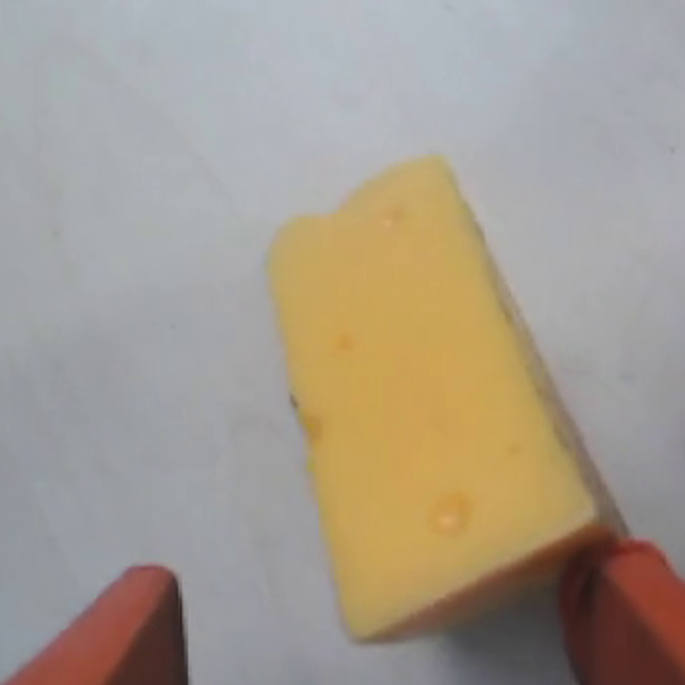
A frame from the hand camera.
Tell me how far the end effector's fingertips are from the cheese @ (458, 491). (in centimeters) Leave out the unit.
2.4
